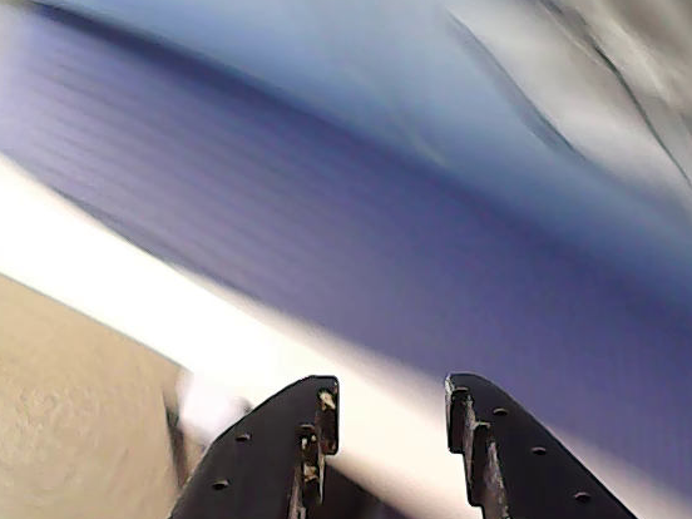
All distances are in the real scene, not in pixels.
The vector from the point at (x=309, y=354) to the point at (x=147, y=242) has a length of 81 mm.
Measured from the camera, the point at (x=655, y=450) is 316 mm away.
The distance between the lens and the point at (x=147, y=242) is 337 mm.
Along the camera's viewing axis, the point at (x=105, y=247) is 338 mm out.
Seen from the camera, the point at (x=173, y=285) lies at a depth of 335 mm.
